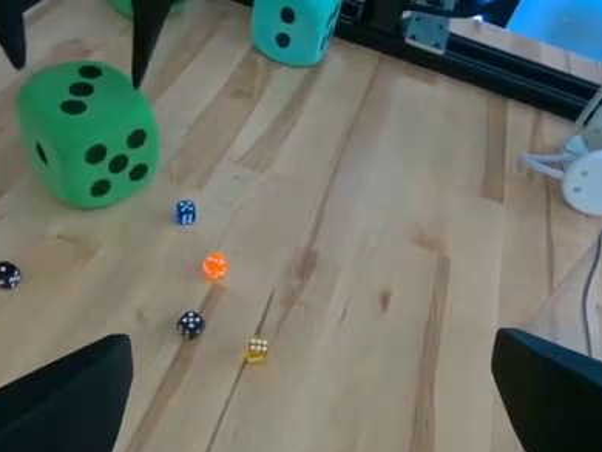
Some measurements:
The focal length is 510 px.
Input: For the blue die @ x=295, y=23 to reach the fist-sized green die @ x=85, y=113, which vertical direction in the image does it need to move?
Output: down
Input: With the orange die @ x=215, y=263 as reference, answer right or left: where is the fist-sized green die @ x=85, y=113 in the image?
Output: left
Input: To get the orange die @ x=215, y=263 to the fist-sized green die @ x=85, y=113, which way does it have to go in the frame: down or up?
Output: up
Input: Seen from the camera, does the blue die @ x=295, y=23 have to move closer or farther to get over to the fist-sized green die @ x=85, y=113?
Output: closer
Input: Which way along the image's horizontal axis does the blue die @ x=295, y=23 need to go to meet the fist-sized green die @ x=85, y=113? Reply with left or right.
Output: left
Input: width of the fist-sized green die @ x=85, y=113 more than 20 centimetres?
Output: No
